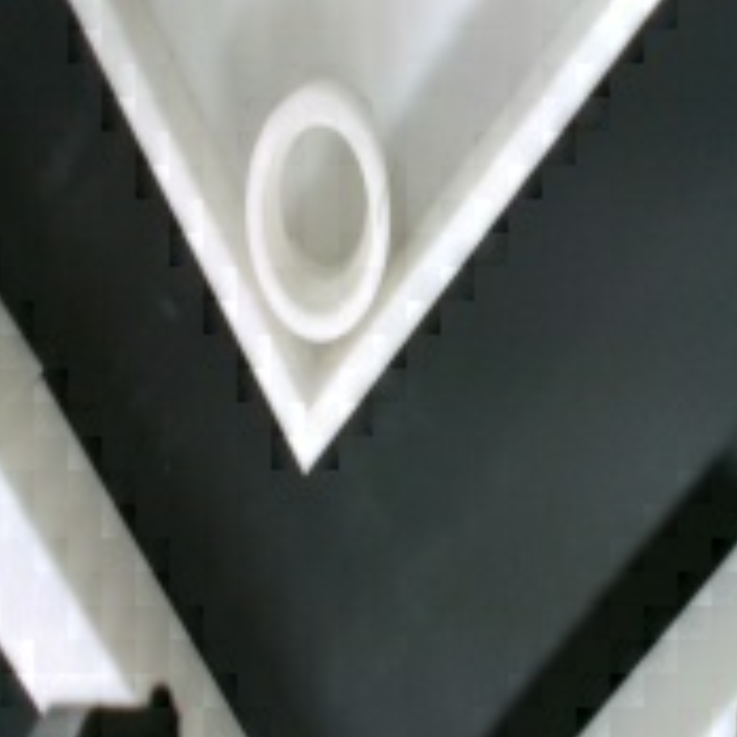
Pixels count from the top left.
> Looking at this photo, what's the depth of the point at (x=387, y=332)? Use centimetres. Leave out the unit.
16.5
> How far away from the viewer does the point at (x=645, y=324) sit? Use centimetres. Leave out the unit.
18.5
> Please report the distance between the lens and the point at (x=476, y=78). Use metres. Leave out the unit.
0.177
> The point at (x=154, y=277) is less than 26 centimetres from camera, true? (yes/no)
yes
